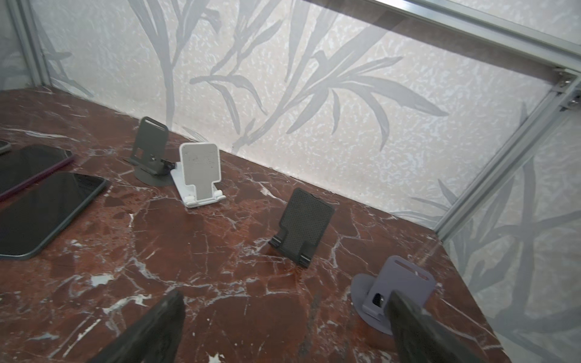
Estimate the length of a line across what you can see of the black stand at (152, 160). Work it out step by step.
Physical size ≈ 11.3 cm
Edge pixels: (144, 183), (166, 127)
Size in the image = √((166 − 144)² + (183 − 127)²) = 60 px
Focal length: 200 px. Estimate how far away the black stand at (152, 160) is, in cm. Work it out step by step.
Distance = focal length × physical size / size in the image = 200 × 11.3 / 60 = 37.7 cm
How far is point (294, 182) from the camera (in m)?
0.526
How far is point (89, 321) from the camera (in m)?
0.205
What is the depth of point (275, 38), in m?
0.453
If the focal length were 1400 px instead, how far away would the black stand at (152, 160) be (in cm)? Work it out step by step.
Distance = focal length × physical size / size in the image = 1400 × 11.3 / 60 = 263.7 cm
